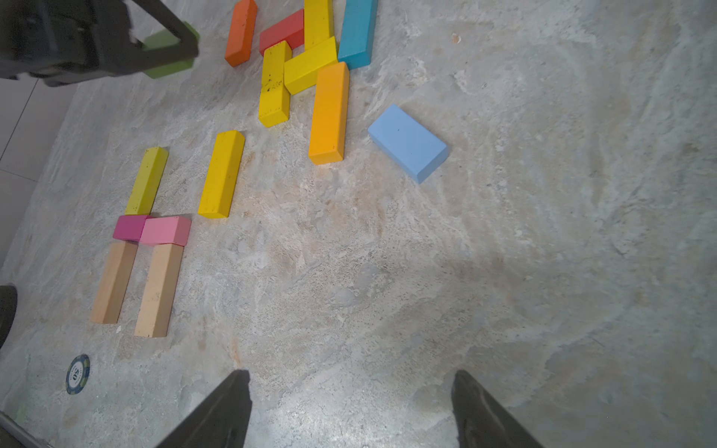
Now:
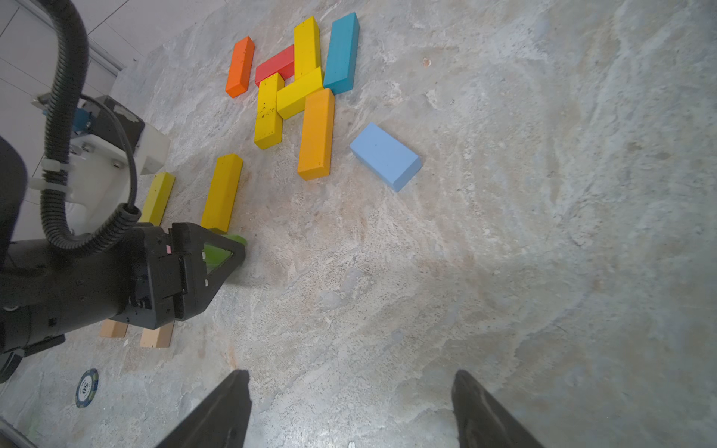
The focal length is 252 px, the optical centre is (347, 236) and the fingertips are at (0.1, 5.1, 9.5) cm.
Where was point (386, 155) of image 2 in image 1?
[410, 142]
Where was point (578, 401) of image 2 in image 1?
[612, 419]
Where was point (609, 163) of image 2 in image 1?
[660, 165]
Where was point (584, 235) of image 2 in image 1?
[628, 242]
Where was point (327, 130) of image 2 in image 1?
[342, 110]
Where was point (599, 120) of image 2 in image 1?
[652, 115]
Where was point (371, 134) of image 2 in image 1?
[393, 117]
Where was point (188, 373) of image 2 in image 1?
[188, 365]
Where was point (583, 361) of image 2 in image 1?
[619, 378]
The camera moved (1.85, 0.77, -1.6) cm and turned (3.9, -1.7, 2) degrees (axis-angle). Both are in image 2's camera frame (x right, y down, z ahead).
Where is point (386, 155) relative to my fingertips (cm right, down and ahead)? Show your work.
In image 1: (410, 142)
Lens distortion: small
With the camera's turn undone = (410, 142) rotated by (-3.9, 1.7, -2) degrees = (413, 158)
Disparity in x = 413 - 386 = 27 px
Pixels from centre = 413 - 347 = 66 px
Depth = (focal length * move right - pixels from centre * move ahead) / disparity = (252 * 1.85 - 66 * (-1.6)) / 27 = (466.2 - (-105.6)) / 27 = 571.8 / 27 = 21.2 cm
Right of the camera ~ 3.3 cm
Down from the camera ~ -6.3 cm
From the fingertips = (right, down, depth) - fingertips = (3.3, -6.3, 21.2) - (0.1, 5.1, 9.5) = (3.2, -11.4, 11.7) cm
Between the fingers? no
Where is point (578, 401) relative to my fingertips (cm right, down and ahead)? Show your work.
In image 1: (612, 419)
Lens distortion: small
With the camera's turn undone = (612, 419) rotated by (-3.9, 1.7, -2) degrees = (651, 443)
Disparity in x = 651 - 578 = 73 px
Pixels from centre = 651 - 347 = 304 px
Depth = (focal length * move right - pixels from centre * move ahead) / disparity = (252 * 1.85 - 304 * (-1.6)) / 73 = (466.2 - (-486.4)) / 73 = 952.6 / 73 = 13.0 cm
Right of the camera ~ 12.0 cm
Down from the camera ~ 7.9 cm
From the fingertips = (right, down, depth) - fingertips = (12.0, 7.9, 13.0) - (0.1, 5.1, 9.5) = (11.9, 2.8, 3.5) cm
Between the fingers? no
